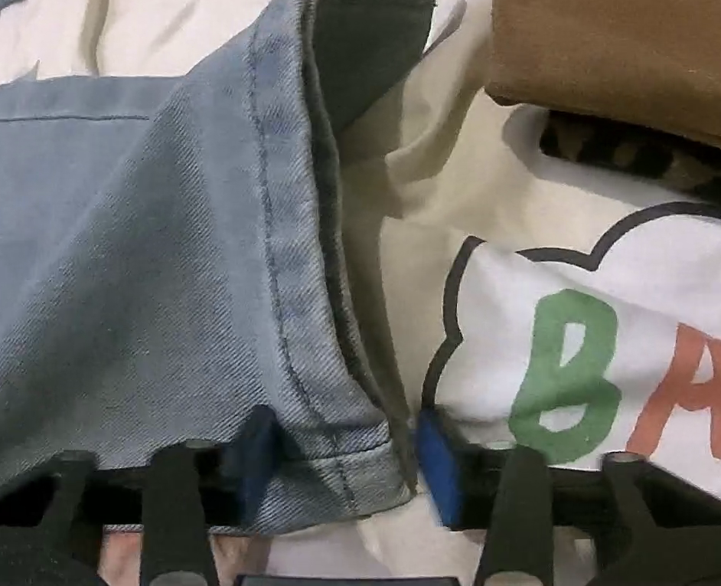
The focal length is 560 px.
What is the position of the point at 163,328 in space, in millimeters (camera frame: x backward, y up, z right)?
(-151, -10, -54)

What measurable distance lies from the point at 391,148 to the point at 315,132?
49mm

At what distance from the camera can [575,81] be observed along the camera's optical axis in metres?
0.124

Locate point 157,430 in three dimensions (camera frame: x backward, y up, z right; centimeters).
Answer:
(-14.6, -3.8, -5.5)

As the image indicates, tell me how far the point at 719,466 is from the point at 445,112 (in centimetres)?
12.3

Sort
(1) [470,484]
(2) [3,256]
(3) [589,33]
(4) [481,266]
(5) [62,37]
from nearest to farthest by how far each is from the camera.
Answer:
(1) [470,484]
(3) [589,33]
(4) [481,266]
(2) [3,256]
(5) [62,37]

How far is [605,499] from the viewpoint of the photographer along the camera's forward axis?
0.256ft

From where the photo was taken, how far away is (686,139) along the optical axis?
0.130m

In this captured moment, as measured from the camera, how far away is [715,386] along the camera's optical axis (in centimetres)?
12.1

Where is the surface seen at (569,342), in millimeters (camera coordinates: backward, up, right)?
(-132, -12, 51)

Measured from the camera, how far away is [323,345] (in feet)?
0.400

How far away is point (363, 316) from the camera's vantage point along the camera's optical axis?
0.482 ft

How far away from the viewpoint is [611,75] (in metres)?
0.119

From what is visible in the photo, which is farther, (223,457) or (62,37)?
(62,37)

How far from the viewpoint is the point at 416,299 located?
0.146 meters

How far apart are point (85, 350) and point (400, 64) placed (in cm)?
12.7

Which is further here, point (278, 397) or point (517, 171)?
point (517, 171)

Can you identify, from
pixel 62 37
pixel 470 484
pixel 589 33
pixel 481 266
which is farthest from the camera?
pixel 62 37

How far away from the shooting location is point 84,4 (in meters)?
0.252

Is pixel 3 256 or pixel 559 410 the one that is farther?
pixel 3 256

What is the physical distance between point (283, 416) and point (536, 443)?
6.2 centimetres

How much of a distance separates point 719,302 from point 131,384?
16.5 cm

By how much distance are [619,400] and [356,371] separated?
0.065m
